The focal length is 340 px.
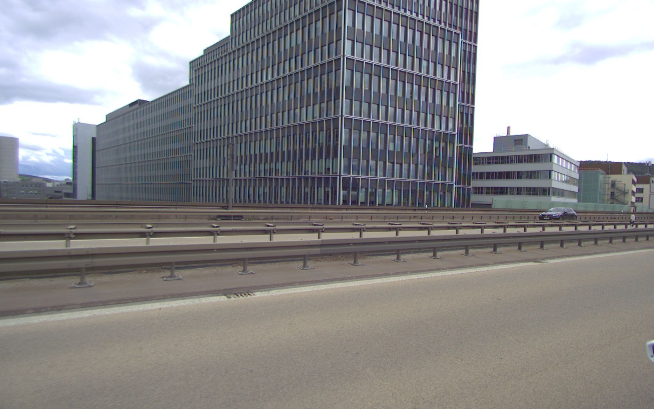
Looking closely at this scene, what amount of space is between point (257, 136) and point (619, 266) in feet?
202

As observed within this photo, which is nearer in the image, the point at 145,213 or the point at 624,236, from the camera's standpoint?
the point at 624,236

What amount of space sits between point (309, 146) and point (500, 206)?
2973 cm

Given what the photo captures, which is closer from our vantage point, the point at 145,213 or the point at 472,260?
the point at 472,260

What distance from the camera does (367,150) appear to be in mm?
53188

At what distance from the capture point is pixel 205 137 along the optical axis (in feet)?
257

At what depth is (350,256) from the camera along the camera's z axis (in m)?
8.61

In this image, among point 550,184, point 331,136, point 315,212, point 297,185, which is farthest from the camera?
point 550,184

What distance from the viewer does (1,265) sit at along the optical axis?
188 inches

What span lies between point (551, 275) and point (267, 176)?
190 ft

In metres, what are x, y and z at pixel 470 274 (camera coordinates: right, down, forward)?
(3.11, 1.47, 7.48)

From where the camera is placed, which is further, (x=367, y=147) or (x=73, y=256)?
(x=367, y=147)

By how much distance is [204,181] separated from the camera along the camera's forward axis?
79.2 m

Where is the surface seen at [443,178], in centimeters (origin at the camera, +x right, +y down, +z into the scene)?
(2059, -433, 6071)

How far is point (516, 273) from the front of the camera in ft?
25.2

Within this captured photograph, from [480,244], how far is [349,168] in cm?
4073

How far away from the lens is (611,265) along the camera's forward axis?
8.88 meters

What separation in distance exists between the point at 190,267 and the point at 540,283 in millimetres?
6941

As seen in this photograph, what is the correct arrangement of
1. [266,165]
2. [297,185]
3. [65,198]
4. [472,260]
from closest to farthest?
[472,260] → [65,198] → [297,185] → [266,165]

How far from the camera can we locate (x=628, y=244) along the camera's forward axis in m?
13.8

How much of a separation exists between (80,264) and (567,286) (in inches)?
334

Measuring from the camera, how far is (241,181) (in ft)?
225

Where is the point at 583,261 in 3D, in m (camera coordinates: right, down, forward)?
(7.12, 1.53, 9.54)
